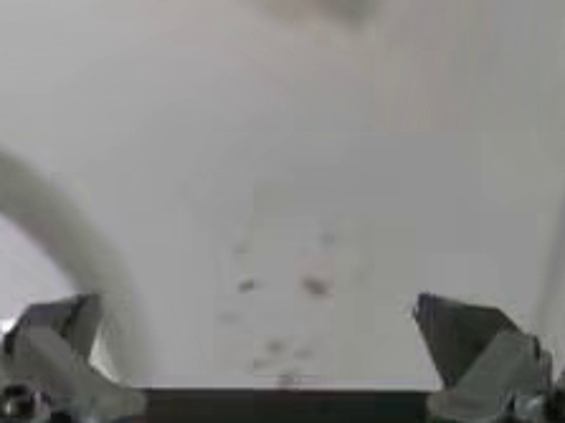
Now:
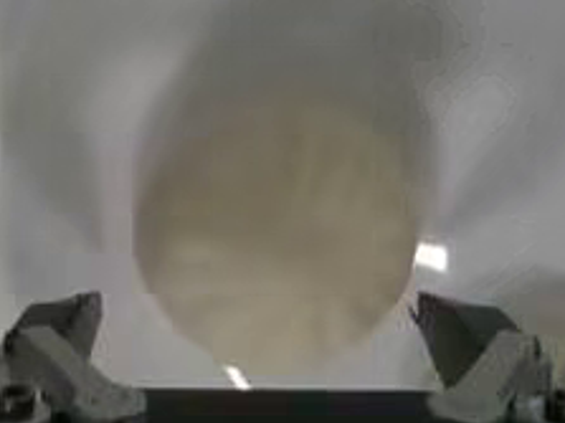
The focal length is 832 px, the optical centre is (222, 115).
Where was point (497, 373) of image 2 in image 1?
on the gripper
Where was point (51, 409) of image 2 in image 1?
on the gripper
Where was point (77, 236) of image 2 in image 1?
out of view
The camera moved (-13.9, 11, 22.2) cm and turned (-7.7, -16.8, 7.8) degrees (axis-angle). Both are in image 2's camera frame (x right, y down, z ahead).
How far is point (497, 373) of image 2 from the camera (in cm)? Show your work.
In image 1: it moves with the camera, so can't triangulate
Depth: about 16.7 cm
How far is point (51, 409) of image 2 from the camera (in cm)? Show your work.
In image 1: it moves with the camera, so can't triangulate
Depth: about 15.5 cm
